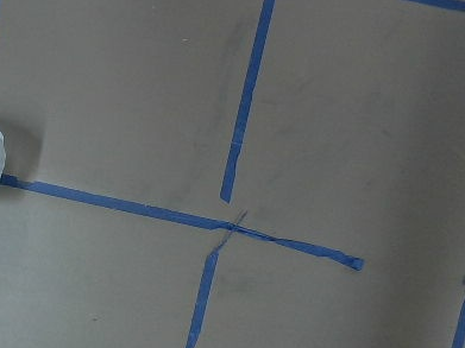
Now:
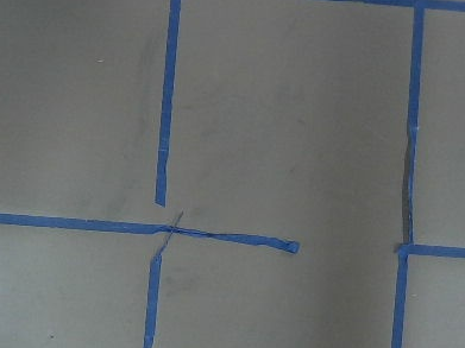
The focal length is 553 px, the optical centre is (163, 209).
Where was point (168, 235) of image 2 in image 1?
[228, 233]
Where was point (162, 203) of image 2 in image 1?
[227, 199]
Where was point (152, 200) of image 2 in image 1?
[217, 194]
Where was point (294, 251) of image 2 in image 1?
[357, 268]
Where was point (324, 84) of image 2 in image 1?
[417, 97]
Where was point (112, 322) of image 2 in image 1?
[158, 314]
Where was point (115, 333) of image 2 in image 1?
[160, 325]
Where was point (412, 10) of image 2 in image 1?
out of view
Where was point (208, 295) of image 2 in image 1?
[261, 300]
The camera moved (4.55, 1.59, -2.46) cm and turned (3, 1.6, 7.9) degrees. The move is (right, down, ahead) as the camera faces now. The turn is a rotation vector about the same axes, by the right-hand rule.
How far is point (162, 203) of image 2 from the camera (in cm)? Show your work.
In image 1: (227, 199)
Lens distortion: small
Corrected for the turn = (227, 199) rotated by (-3, -1.6, -7.9) degrees = (211, 220)
Disparity in x = 211 - 162 = 49 px
Pixels from centre = 211 - 163 = 48 px
Depth = (focal length · move right - pixels from centre · move ahead) / disparity = (553 · 4.55 - 48 · (-2.46)) / 49 = (2516.15 - (-118.08)) / 49 = 2634.23 / 49 = 53.8 cm
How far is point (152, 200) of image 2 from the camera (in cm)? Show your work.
In image 1: (217, 194)
Lens distortion: small
Corrected for the turn = (217, 194) rotated by (-3, -1.6, -7.9) degrees = (201, 217)
Disparity in x = 201 - 152 = 49 px
Pixels from centre = 201 - 163 = 38 px
Depth = (focal length · move right - pixels from centre · move ahead) / disparity = (553 · 4.55 - 38 · (-2.46)) / 49 = (2516.15 - (-93.48)) / 49 = 2609.63 / 49 = 53.3 cm
